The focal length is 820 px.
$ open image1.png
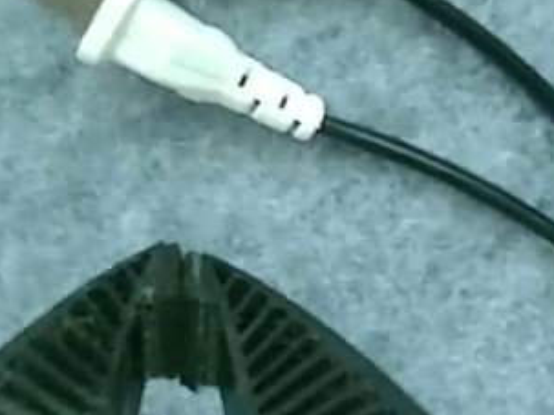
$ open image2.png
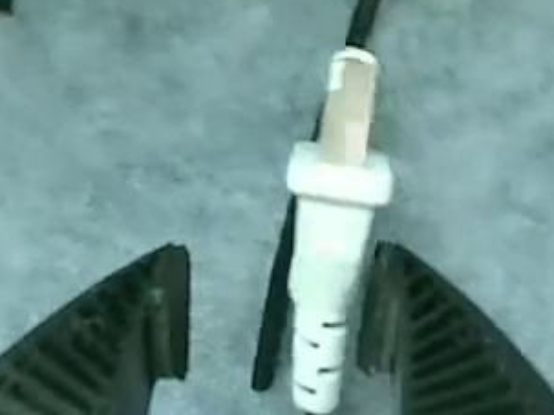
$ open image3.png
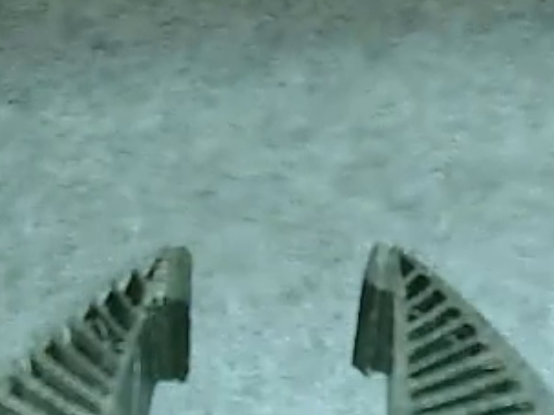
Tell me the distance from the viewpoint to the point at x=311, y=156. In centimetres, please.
Its depth is about 32.6 centimeters.
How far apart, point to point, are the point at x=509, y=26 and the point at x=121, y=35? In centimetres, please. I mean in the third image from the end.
That's roughly 6.0 centimeters.
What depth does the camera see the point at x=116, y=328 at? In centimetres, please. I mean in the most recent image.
10.9 centimeters.
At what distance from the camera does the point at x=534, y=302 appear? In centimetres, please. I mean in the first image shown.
About 13.8 centimeters from the camera.
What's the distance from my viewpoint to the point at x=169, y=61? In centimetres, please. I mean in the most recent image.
Depth: 33.1 centimeters.
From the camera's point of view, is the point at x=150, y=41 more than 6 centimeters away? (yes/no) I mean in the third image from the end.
Yes
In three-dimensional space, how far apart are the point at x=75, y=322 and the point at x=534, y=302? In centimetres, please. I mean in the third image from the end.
About 7.4 centimeters.
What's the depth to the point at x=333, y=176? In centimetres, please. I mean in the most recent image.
I'd say 32.4 centimeters.
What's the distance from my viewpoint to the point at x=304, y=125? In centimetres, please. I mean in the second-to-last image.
It's 13.7 centimeters away.
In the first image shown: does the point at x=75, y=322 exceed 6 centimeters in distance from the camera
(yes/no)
Yes
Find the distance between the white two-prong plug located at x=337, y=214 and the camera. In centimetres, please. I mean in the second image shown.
Around 12.2 centimeters.
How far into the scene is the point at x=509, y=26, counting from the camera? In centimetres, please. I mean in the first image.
It's 12.9 centimeters away.
